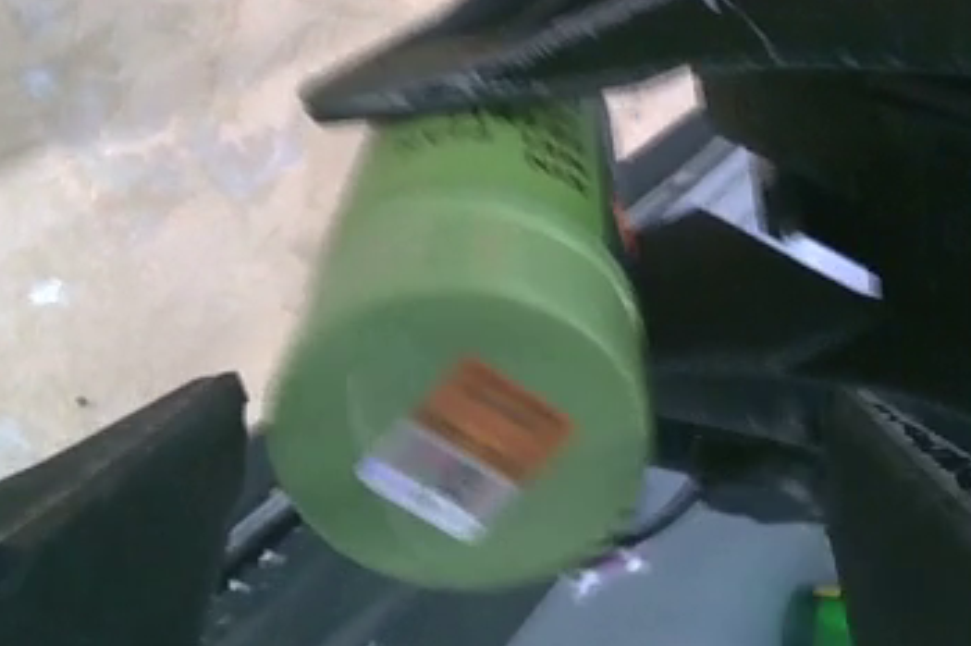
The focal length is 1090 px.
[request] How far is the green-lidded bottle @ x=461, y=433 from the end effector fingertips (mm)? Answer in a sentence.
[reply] The green-lidded bottle @ x=461, y=433 is 12 mm away.
